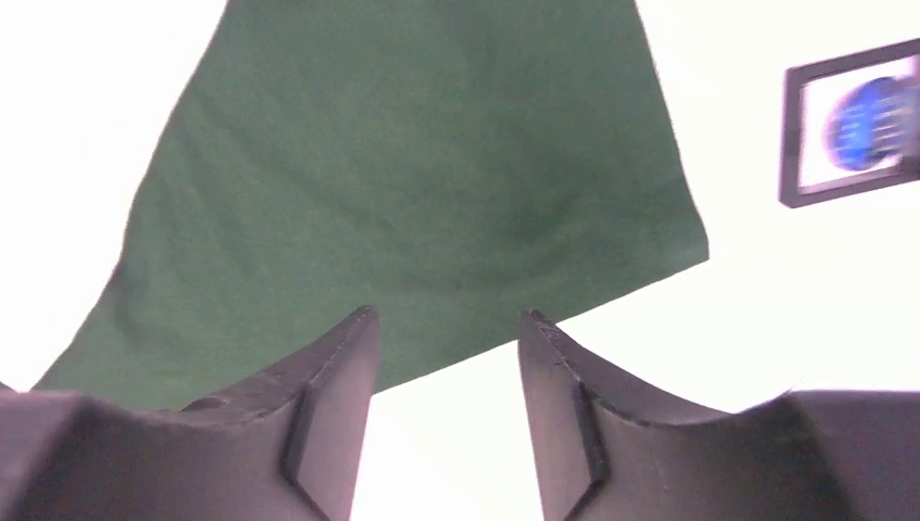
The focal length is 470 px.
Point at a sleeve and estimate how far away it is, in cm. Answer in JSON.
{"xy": [434, 163], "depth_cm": 22.0}
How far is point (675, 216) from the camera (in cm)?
24.1
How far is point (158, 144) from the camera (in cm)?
20.9
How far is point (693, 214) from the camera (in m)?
0.242
